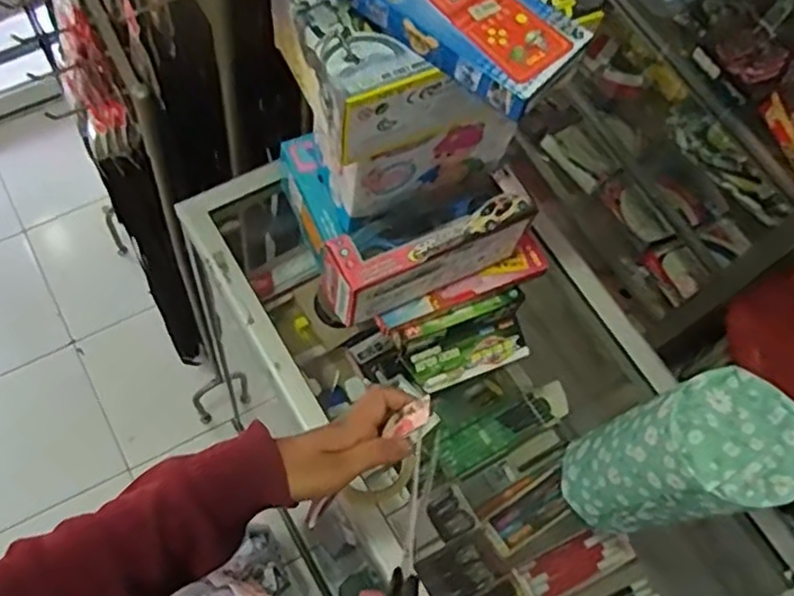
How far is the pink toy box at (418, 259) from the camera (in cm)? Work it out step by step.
Endpoints: (320, 278), (532, 221)
Actual span: about 21.3 cm
Span in the image = sqrt((532 - 320)^2 + (278 - 221)^2) = 220 px
Focal length: about 680 px
Distance = focal length * actual span / span in the image = 680 * 21.3 / 220 = 65.8 cm
